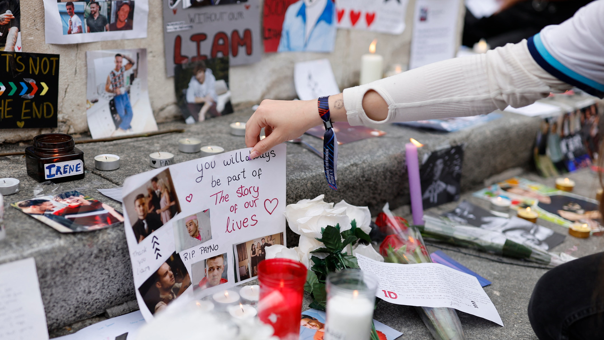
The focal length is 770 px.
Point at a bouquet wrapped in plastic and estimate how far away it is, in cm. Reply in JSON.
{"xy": [442, 317], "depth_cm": 113.6}
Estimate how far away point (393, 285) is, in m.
1.188
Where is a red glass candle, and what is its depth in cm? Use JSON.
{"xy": [283, 301], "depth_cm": 101.6}
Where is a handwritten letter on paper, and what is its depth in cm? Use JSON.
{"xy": [430, 287], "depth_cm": 119.6}
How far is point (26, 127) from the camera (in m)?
1.352
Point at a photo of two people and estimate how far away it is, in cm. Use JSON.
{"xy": [71, 212], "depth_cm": 109.7}
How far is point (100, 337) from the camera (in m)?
1.083
